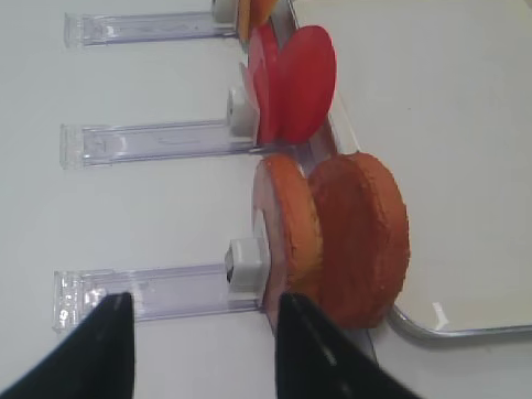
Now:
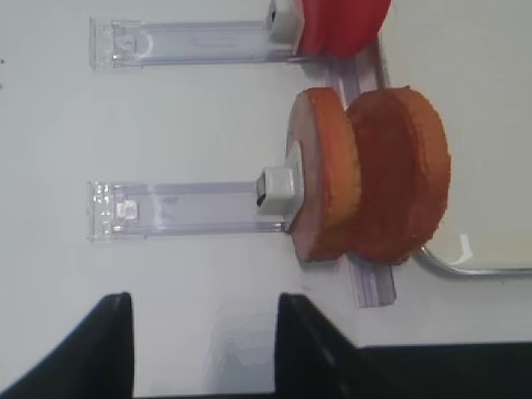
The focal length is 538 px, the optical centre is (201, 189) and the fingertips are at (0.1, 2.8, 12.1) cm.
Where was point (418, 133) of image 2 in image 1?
[371, 185]
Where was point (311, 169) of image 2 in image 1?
[273, 229]
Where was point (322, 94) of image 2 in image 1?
[277, 158]
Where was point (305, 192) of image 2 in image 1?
[271, 258]
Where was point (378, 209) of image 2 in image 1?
[345, 269]
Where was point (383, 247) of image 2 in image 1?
[356, 307]
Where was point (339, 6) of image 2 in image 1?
[289, 92]
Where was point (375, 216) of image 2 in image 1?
[343, 277]
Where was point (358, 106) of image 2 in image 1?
[315, 176]
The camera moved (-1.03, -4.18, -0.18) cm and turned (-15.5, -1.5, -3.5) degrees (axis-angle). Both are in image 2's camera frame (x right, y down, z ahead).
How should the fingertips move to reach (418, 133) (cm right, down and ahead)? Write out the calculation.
Same point in image 1: (371, 185)
Lens distortion: small
With the camera's turn undone = (371, 185) rotated by (15.5, 1.5, 3.5) degrees = (398, 46)
Disparity in y = 46 - 133 = -87 px
Pixels from centre = 46 - 189 = -143 px
Depth = (focal length * move down - pixels from centre * move ahead) / disparity = (538 * (-4.18) - (-143) * (-0.18)) / (-87) = (-2248.84 - 25.74) / (-87) = -2274.58 / (-87) = 26.1 cm
Right of the camera = (x - centre x) * depth / focal length = (418 - 201) * 26.1 / 538 = 10.5 cm
Down from the camera = (y - centre y) * depth / focal length = (133 - 189) * 26.1 / 538 = -2.7 cm
From the fingertips = (right, down, depth) - fingertips = (10.5, -2.7, 26.1) - (0.1, 2.8, 12.1) = (10.4, -5.5, 14.0) cm
Between the fingers? no
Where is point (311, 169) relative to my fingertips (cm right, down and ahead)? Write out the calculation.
Same point in image 1: (273, 229)
Lens distortion: small
With the camera's turn undone = (273, 229) rotated by (15.5, 1.5, 3.5) degrees = (291, 87)
Disparity in y = 87 - 169 = -82 px
Pixels from centre = 87 - 189 = -102 px
Depth = (focal length * move down - pixels from centre * move ahead) / disparity = (538 * (-4.18) - (-102) * (-0.18)) / (-82) = (-2248.84 - 18.36) / (-82) = -2267.2 / (-82) = 27.6 cm
Right of the camera = (x - centre x) * depth / focal length = (311 - 201) * 27.6 / 538 = 5.6 cm
Down from the camera = (y - centre y) * depth / focal length = (169 - 189) * 27.6 / 538 = -1.0 cm
From the fingertips = (right, down, depth) - fingertips = (5.6, -1.0, 27.6) - (0.1, 2.8, 12.1) = (5.5, -3.8, 15.5) cm
Between the fingers? no
